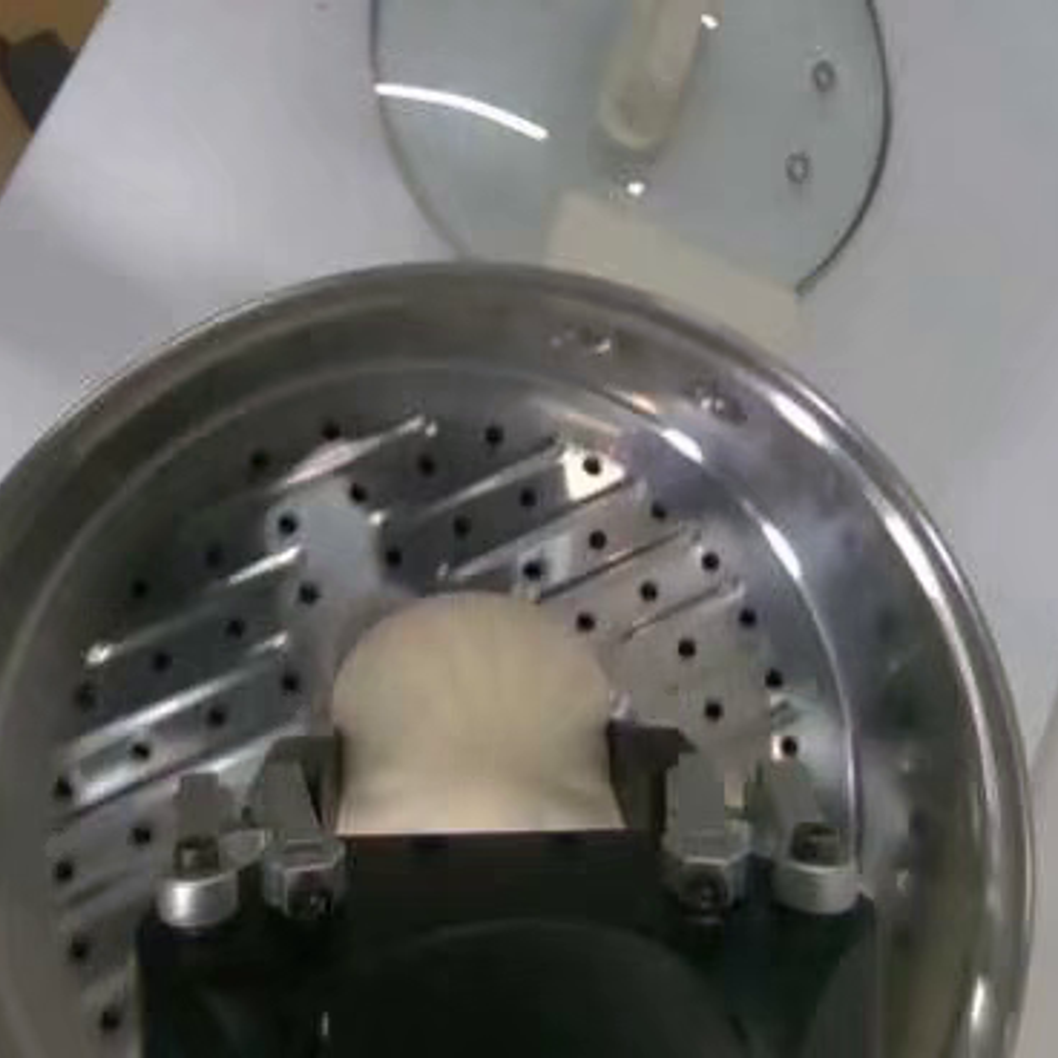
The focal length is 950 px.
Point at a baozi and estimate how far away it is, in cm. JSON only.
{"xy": [475, 697], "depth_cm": 22.4}
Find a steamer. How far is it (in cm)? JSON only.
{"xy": [907, 674], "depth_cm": 28.0}
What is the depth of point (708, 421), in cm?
29.4
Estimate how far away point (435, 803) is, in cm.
21.5
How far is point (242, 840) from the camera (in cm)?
16.2
